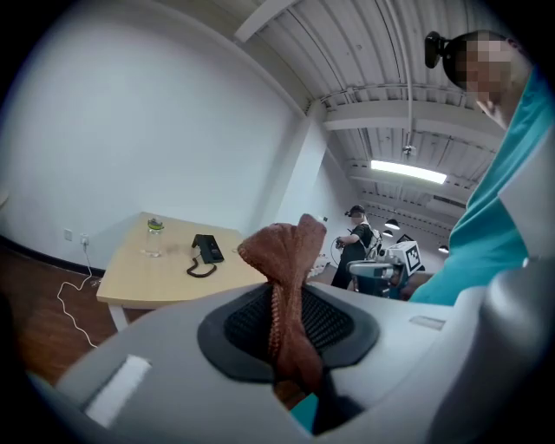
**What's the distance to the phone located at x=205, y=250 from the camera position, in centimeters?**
Looks like 65 centimeters.

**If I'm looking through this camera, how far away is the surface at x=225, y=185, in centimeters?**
About 128 centimeters.

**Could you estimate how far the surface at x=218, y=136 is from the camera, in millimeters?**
Around 1052 millimeters.

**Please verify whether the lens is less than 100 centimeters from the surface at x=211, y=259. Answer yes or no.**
Yes.

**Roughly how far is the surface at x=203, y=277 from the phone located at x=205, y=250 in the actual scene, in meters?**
About 0.18 meters.

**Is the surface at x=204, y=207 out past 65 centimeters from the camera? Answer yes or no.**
Yes.

